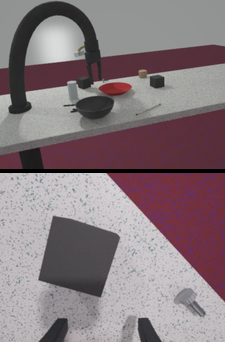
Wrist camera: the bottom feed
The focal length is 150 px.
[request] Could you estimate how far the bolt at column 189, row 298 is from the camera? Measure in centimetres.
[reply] approx. 16cm
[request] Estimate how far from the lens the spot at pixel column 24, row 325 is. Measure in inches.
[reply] approx. 7in
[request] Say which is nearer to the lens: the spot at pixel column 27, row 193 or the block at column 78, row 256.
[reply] the block at column 78, row 256
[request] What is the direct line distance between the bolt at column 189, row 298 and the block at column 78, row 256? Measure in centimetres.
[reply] approx. 12cm
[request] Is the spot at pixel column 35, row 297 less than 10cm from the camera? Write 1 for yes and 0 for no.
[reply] 0
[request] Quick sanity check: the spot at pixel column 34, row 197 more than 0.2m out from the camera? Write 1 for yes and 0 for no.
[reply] 0
